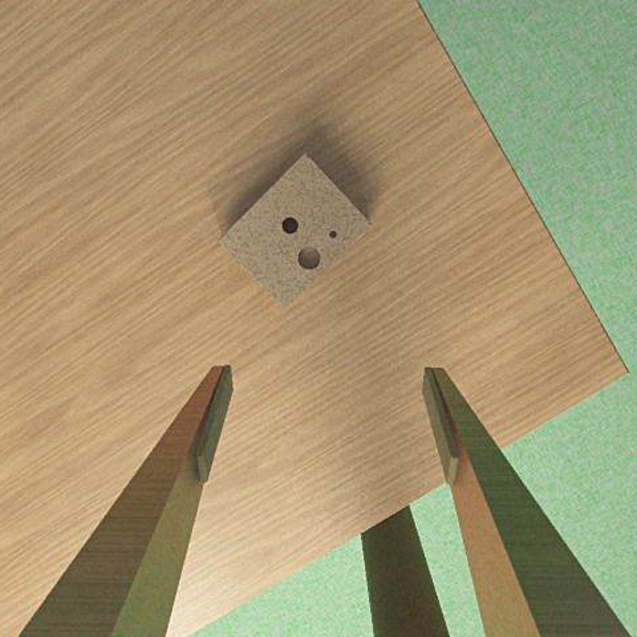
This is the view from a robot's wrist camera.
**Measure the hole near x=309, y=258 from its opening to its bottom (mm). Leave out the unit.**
7

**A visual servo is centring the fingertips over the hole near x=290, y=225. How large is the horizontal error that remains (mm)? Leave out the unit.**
48

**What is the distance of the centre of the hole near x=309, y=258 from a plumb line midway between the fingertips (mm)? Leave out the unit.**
22

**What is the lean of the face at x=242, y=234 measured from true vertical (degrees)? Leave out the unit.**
90

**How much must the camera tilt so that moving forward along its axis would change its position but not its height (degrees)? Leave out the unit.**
78

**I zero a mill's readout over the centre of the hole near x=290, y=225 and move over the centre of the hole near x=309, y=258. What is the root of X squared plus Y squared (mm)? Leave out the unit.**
26

